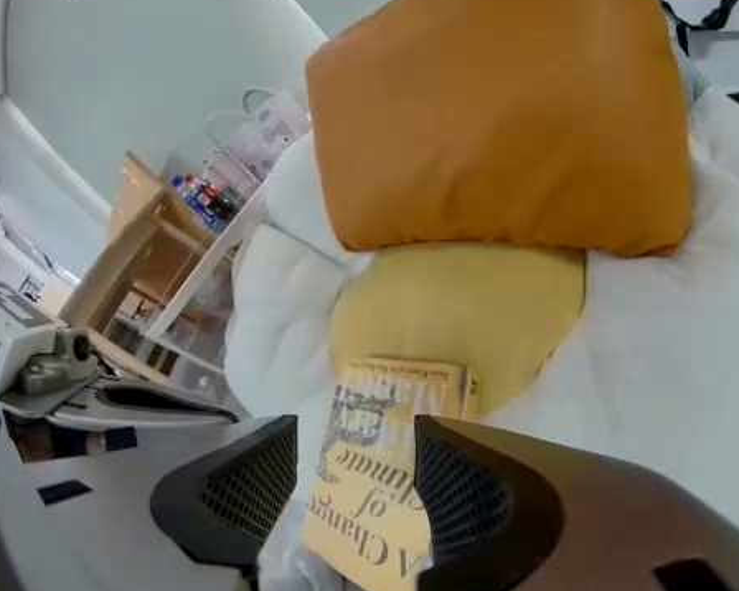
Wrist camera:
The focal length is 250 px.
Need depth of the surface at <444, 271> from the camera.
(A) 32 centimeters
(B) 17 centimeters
A
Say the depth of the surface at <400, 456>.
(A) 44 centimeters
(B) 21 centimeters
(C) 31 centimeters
B
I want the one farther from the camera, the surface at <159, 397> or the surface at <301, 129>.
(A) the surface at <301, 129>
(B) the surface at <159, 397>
A
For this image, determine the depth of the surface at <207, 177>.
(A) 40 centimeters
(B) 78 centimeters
B
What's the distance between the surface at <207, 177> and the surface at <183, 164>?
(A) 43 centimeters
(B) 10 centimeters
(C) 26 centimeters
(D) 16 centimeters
A
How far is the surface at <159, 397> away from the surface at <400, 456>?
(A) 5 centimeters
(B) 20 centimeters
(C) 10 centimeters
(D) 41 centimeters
B
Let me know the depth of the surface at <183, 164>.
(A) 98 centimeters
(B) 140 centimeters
A
